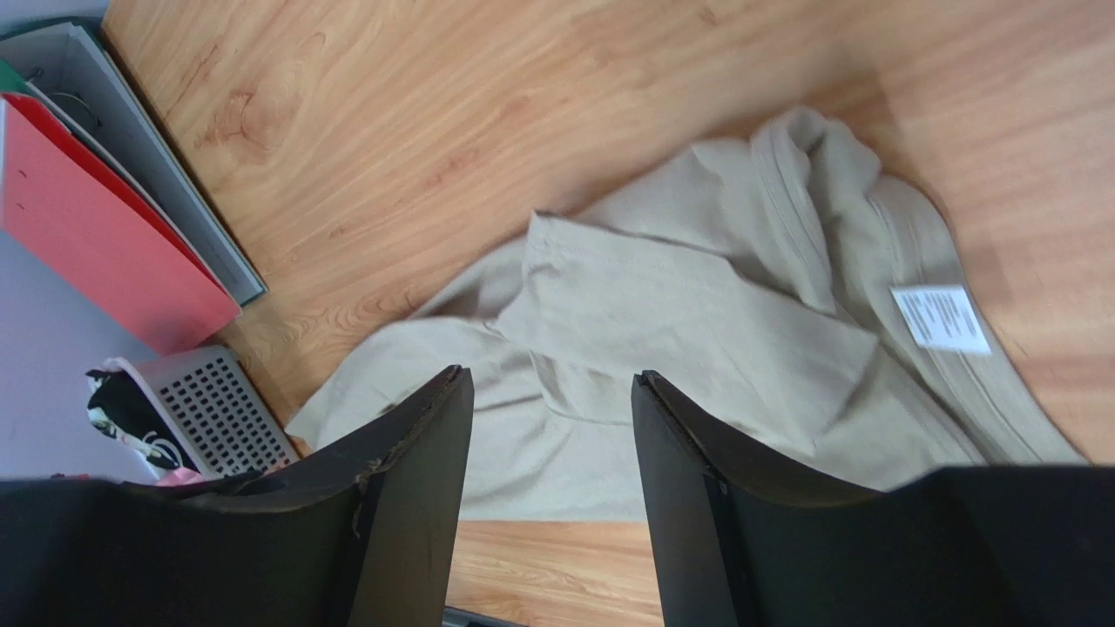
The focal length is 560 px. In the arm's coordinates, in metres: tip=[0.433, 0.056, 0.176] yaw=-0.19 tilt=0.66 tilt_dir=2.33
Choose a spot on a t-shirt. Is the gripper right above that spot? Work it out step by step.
T-shirt: pixel (680, 326)
Where the gripper would land: (726, 210)
Offset right in the picture ≈ -0.014 m
Offset up in the picture ≈ -0.067 m
Picture right, in the arm's axes = (cos(yaw), sin(yaw)) = (cos(-0.19), sin(-0.19)) = (0.982, -0.189)
Picture up, in the arm's axes = (-sin(yaw), cos(yaw)) = (0.189, 0.982)
Move = offset right × picture right + offset up × picture up = -0.014 × (0.982, -0.189) + (-0.067) × (0.189, 0.982) = (-0.026, -0.063) m
New position = tip + move = (0.433, 0.056) + (-0.026, -0.063) = (0.407, -0.007) m
Length of the move = √((-0.026)² + (-0.063)²) = 0.068 m
Lined up (within 0.02 m)? 0.068 ≥ 0.02, so no
